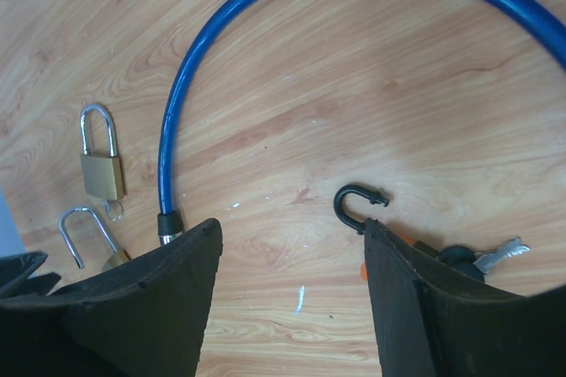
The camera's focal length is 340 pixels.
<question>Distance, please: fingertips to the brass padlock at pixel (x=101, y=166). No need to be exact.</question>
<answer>34cm.</answer>
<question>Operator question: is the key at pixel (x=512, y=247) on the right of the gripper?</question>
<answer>Yes.</answer>
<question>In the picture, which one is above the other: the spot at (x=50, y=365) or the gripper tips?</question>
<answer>The gripper tips.</answer>
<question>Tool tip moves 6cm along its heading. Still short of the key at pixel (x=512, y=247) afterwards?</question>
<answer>No.</answer>
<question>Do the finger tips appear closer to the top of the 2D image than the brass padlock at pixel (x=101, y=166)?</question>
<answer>No.</answer>
